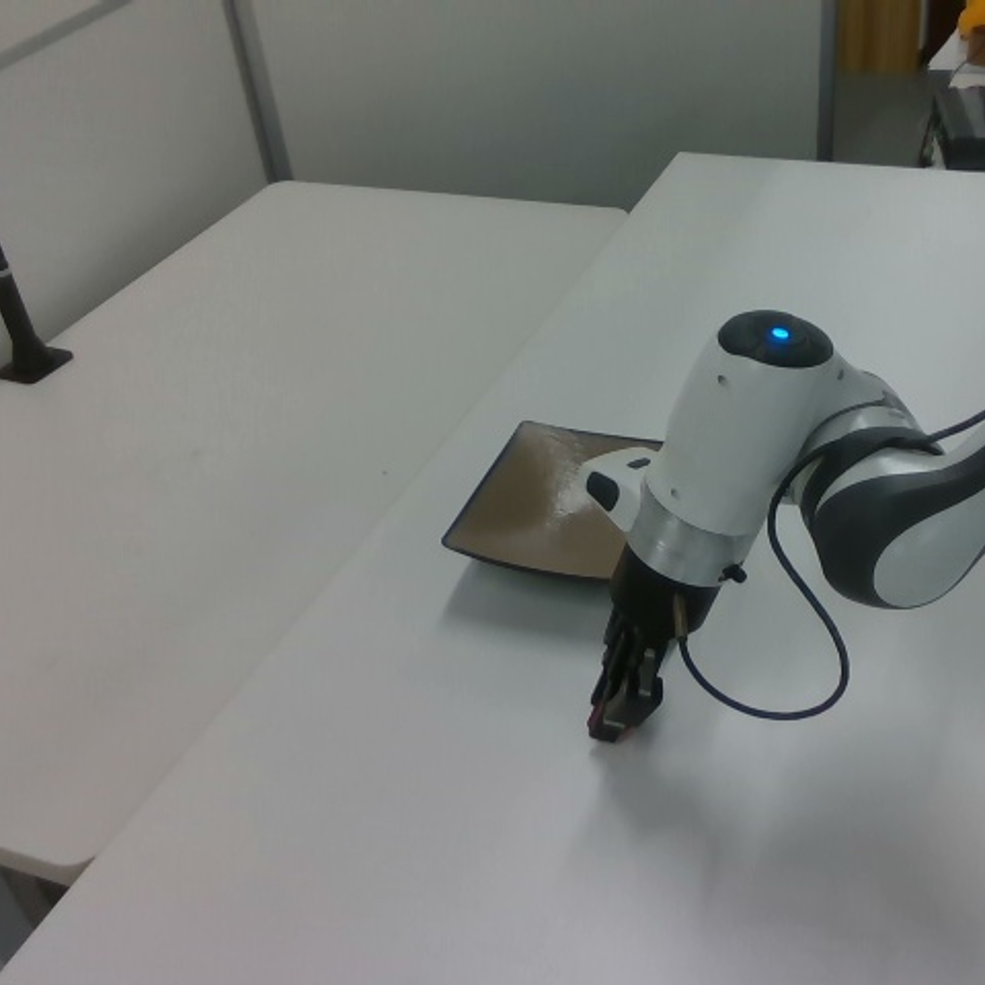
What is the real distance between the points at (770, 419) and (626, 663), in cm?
23.0
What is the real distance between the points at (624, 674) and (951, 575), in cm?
26.3
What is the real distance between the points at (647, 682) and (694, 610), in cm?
6.2
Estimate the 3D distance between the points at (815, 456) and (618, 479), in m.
0.137
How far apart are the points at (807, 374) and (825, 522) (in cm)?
9.2
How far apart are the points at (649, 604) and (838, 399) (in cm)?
19.0
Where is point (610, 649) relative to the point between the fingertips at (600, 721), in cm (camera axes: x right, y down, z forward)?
0.8, -5.9, -2.6
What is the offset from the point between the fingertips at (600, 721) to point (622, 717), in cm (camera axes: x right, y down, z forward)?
1.7, -1.5, -6.5
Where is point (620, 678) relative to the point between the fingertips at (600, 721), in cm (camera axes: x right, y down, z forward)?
1.5, -4.2, -5.6
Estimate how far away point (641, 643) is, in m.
0.875
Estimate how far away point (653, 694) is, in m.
0.869
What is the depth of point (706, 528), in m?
0.807
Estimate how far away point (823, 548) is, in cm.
77.1
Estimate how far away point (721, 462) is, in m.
0.778
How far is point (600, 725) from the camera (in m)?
0.941
